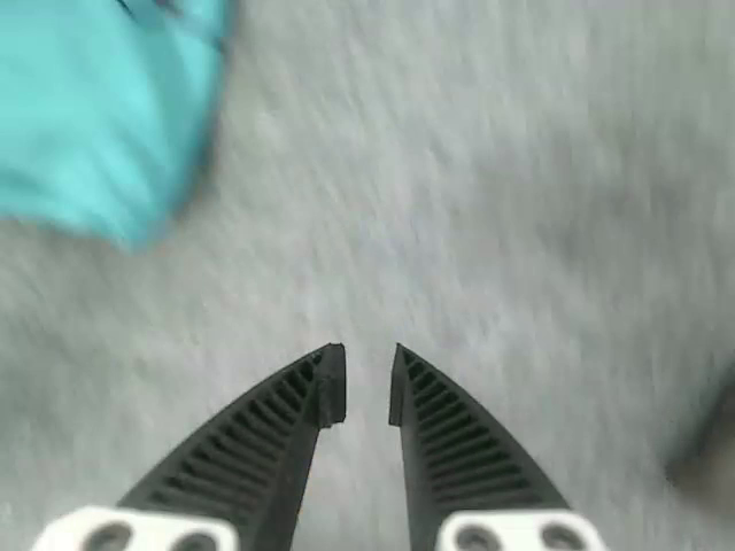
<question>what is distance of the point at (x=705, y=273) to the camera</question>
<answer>9in</answer>
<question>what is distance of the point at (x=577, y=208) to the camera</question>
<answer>9in</answer>
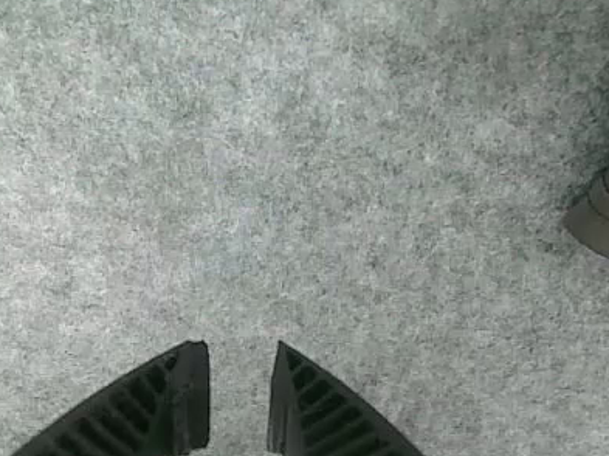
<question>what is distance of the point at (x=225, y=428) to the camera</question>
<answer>10in</answer>
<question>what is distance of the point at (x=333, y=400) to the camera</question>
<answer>5in</answer>
